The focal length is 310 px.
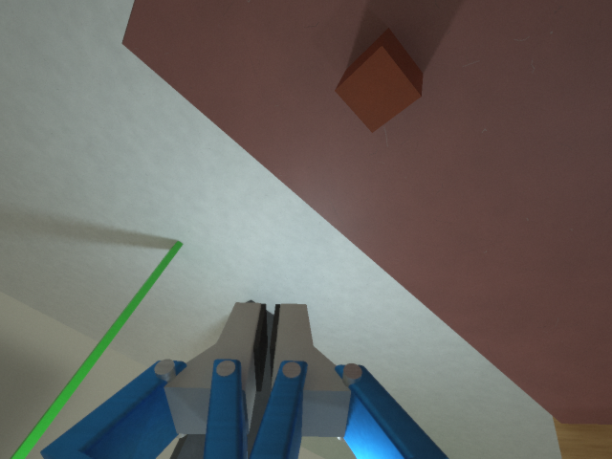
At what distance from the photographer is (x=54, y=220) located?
6.204 ft

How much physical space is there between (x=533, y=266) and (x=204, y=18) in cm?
40.4

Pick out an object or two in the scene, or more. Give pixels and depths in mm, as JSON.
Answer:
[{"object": "cube", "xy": [381, 82], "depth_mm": 215}]

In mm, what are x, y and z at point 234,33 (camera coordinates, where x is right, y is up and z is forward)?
(-59, 162, 261)

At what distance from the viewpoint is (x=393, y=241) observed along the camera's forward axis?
37.6 cm

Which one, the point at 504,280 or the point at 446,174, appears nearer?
the point at 446,174

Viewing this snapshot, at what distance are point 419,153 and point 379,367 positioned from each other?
2067 mm

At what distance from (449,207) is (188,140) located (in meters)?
1.063

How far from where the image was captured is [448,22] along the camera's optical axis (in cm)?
21.6

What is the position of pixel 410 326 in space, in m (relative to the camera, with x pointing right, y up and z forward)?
(0.539, -0.500, 1.620)

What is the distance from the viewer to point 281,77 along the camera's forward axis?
10.85 inches

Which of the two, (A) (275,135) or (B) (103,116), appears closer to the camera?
(A) (275,135)

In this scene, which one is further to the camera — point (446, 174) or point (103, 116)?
point (103, 116)

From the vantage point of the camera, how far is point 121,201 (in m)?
1.554

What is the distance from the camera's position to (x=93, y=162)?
4.602 ft

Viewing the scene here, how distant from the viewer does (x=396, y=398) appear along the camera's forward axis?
2360 millimetres

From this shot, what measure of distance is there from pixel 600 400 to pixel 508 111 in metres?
0.531

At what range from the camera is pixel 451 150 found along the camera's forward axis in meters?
0.279
